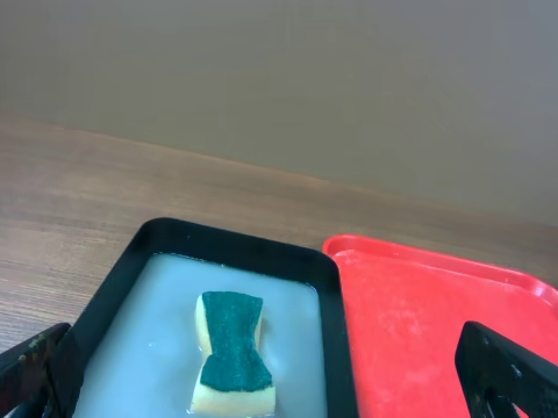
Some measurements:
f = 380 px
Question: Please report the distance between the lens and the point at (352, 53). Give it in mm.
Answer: 541 millimetres

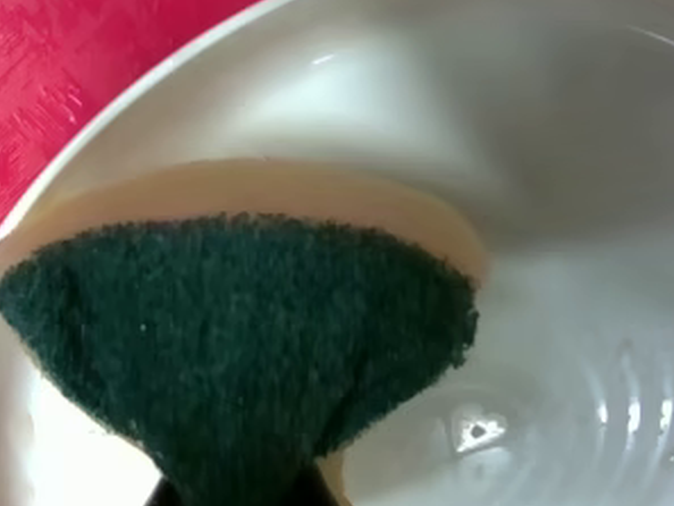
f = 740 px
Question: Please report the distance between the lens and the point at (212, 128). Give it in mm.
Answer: 105 millimetres

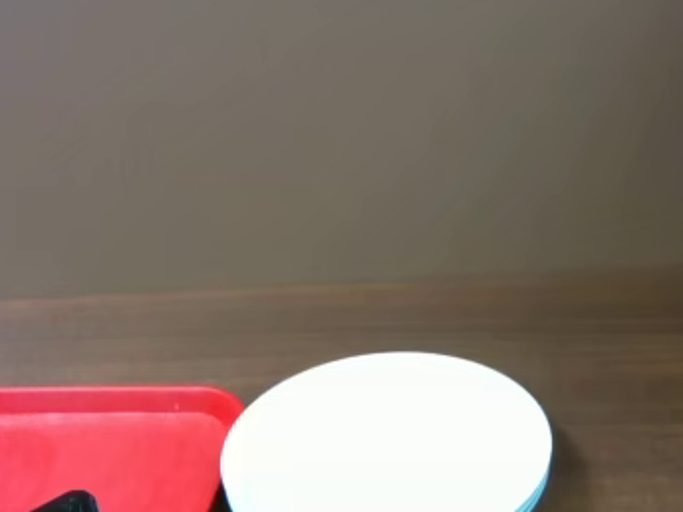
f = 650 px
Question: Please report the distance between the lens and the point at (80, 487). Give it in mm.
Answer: 388 millimetres

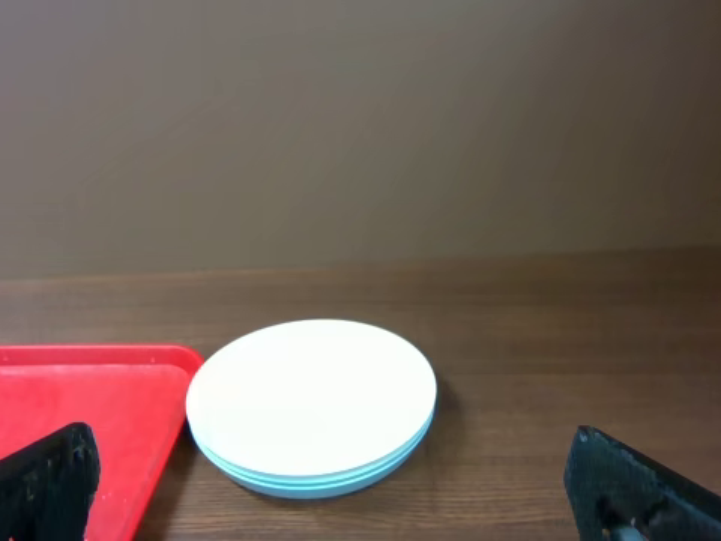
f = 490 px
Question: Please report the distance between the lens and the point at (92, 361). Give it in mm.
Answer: 429 millimetres

